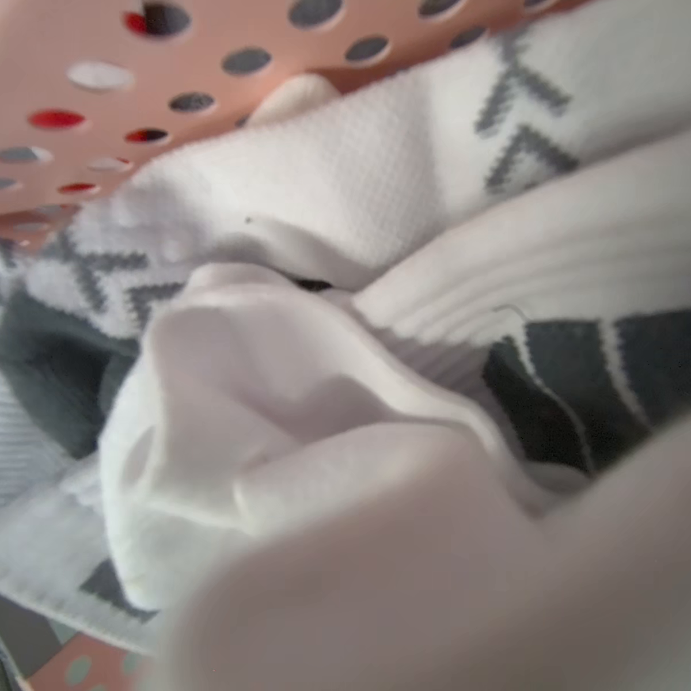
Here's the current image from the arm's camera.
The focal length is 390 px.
Does the right side of the frame lie nearer to the pink basket located at (56,90) than the left side does? -> no
If I flick the pink basket located at (56,90) sideways toward whichever left-or-right border of the image is closest, does it go right or left? -> left
